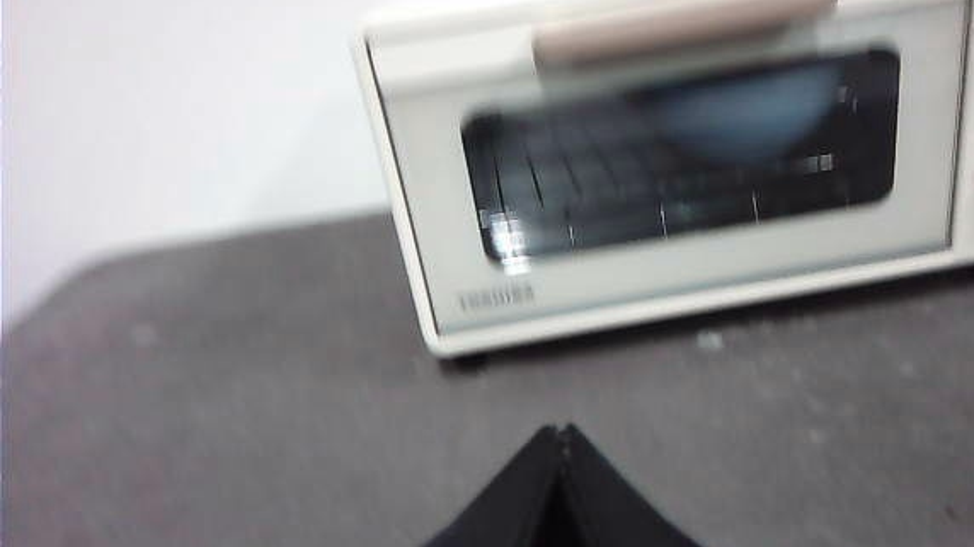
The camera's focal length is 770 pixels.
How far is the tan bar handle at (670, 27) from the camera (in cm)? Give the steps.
True size ≈ 13.6 cm
Edge pixels: (534, 49), (837, 1)
Apparent size = √((837 − 534)² + (49 − 1)²) = 307 px
Depth = focal length × true size / apparent size = 770 × 13.6 / 307 = 34.1 cm
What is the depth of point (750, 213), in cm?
41.6
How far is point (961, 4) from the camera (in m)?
0.372
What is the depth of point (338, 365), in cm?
48.4
